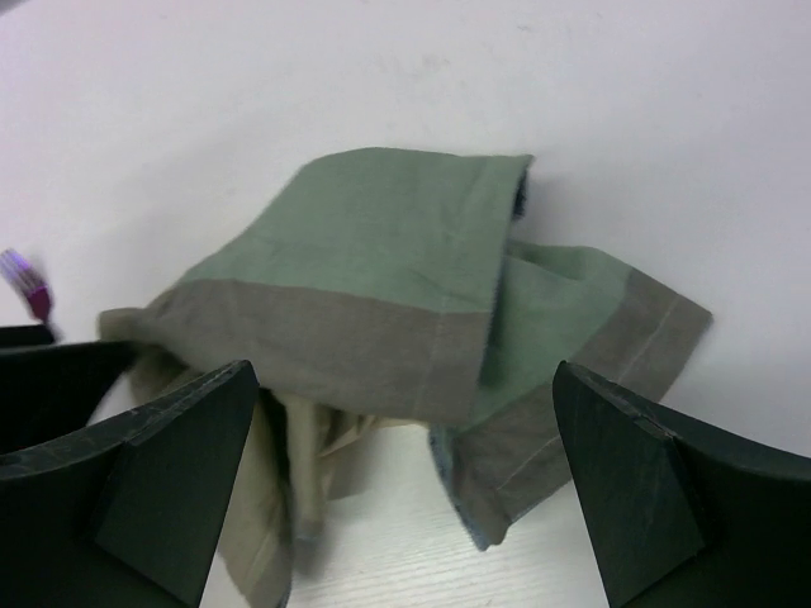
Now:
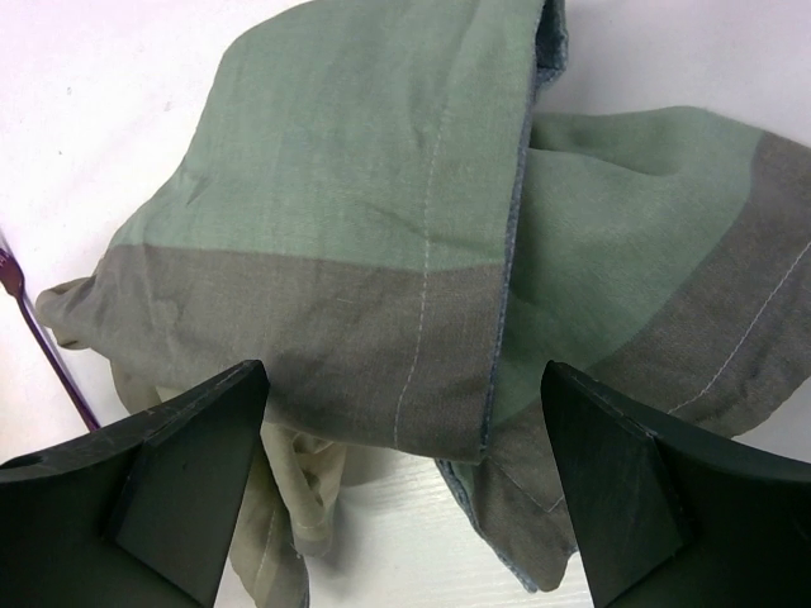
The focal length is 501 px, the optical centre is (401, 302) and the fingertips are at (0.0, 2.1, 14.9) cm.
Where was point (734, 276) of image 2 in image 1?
[614, 343]
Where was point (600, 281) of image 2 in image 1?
[538, 335]
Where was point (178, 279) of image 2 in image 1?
[261, 303]
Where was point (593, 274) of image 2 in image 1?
[535, 330]
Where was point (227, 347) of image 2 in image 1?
[296, 350]
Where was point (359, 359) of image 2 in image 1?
[393, 362]
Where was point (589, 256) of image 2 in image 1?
[533, 319]
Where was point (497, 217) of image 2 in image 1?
[488, 286]
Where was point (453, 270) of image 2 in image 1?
[459, 313]
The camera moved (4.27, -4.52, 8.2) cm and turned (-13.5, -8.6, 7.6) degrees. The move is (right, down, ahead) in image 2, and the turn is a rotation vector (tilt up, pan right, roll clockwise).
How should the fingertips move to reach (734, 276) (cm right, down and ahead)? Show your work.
Match in image 1: (614, 343)
Lens distortion: small
Corrected for the turn = (614, 343) rotated by (13.5, 8.6, -7.6) degrees = (710, 186)
Disparity in y = 186 - 276 = -90 px
Pixels from centre = 186 - 302 = -116 px
Depth = (focal length · move down - pixels from centre · move ahead) / disparity = (501 · (-4.52) - (-116) · 8.2) / (-90) = (-2264.52 - (-951.2)) / (-90) = -1313.32 / (-90) = 14.6 cm
Right of the camera ≈ 9.9 cm
Down from the camera ≈ -0.7 cm
Offset = (right, down, depth) - fingertips = (9.9, -0.7, 14.6) - (0.0, 2.1, 14.9) = (9.9, -2.8, -0.3) cm
If I closed now, would that point be between the fingertips? no
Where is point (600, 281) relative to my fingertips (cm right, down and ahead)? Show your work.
Match in image 1: (538, 335)
Lens distortion: small
Corrected for the turn = (538, 335) rotated by (13.5, 8.6, -7.6) degrees = (622, 189)
Disparity in y = 189 - 281 = -92 px
Pixels from centre = 189 - 302 = -113 px
Depth = (focal length · move down - pixels from centre · move ahead) / disparity = (501 · (-4.52) - (-113) · 8.2) / (-92) = (-2264.52 - (-926.6)) / (-92) = -1337.92 / (-92) = 14.5 cm
Right of the camera = (x - centre x) · depth / focal length = (600 - 401) · 14.5 / 501 = 5.8 cm
Down from the camera = (y - centre y) · depth / focal length = (281 - 302) · 14.5 / 501 = -0.6 cm
Offset = (right, down, depth) - fingertips = (5.8, -0.6, 14.5) - (0.0, 2.1, 14.9) = (5.8, -2.7, -0.4) cm
If I closed now, would that point be between the fingertips? no
